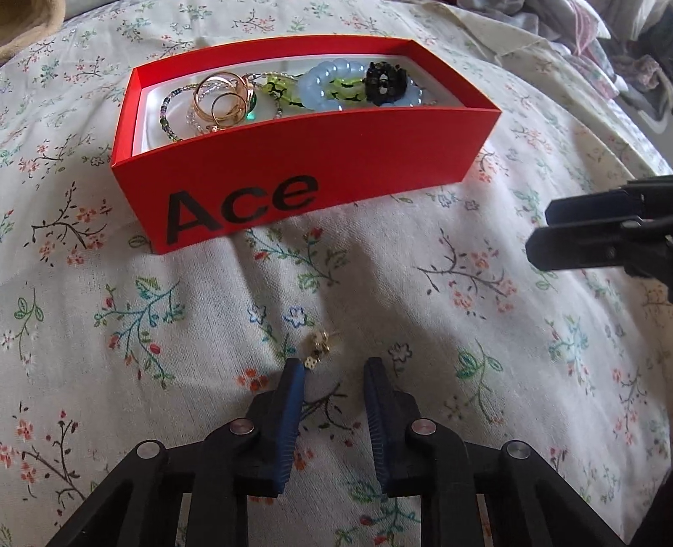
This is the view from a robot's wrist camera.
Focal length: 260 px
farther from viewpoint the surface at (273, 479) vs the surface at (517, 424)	the surface at (517, 424)
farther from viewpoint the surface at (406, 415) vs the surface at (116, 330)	the surface at (116, 330)
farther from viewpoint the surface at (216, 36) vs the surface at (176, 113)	the surface at (216, 36)
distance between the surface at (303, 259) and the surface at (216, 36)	34 centimeters
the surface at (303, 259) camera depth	14 centimeters
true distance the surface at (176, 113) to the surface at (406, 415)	15 centimeters
